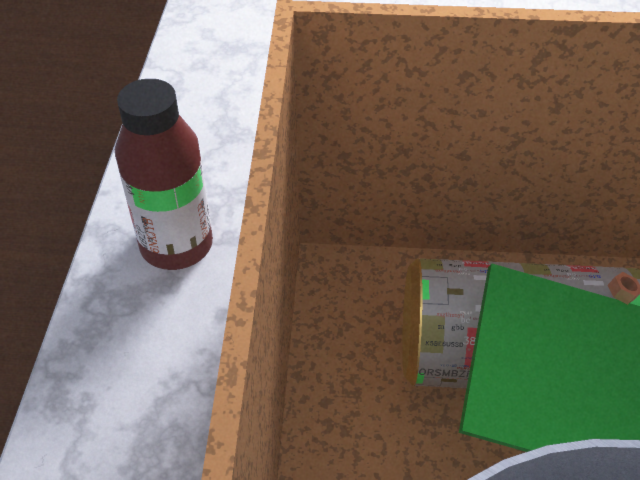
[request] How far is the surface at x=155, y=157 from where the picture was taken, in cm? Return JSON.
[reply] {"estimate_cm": 44}
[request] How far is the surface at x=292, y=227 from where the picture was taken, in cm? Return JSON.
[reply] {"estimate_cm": 44}
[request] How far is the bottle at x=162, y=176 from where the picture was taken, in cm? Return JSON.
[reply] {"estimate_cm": 44}
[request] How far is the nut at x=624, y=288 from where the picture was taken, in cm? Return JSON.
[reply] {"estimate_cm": 39}
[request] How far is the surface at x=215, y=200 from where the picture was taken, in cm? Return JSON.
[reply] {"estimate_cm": 54}
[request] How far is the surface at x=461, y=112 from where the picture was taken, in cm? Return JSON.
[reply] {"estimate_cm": 43}
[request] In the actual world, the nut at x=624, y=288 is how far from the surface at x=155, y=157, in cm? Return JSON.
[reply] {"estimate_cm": 24}
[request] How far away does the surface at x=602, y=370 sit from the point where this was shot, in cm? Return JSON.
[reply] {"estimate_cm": 38}
